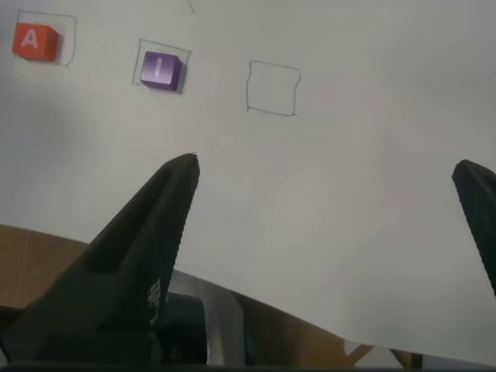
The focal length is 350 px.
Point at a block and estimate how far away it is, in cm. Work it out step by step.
Pixel: (36, 36)
Edge pixels: (33, 58), (37, 23)
Size in the image = sqrt((37 - 33)^2 + (58 - 23)^2) = 35 px
Physical size ≈ 3.3 cm
Depth = focal length * physical size / size in the image = 350 * 3.3 / 35 = 33.0 cm
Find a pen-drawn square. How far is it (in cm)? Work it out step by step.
Pixel: (274, 79)
Edge pixels: (268, 113), (276, 64)
Size in the image = sqrt((276 - 268)^2 + (113 - 64)^2) = 50 px
Physical size ≈ 4.9 cm
Depth = focal length * physical size / size in the image = 350 * 4.9 / 50 = 34.3 cm
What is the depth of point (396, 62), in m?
0.34
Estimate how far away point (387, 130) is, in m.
0.34
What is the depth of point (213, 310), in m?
0.80
